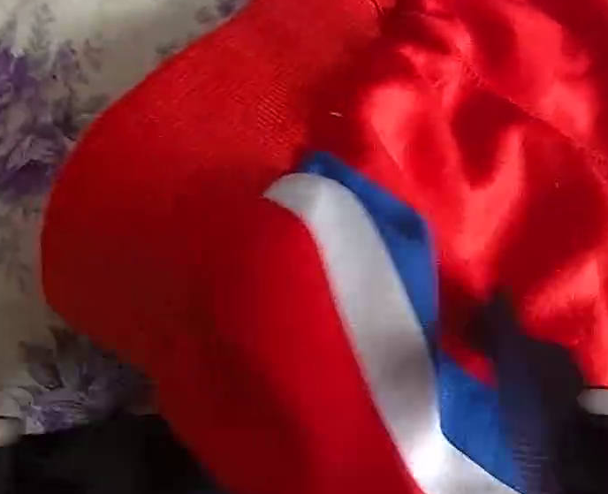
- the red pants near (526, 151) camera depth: 126 mm.
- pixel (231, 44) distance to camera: 120 mm.
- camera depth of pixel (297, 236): 83 mm.
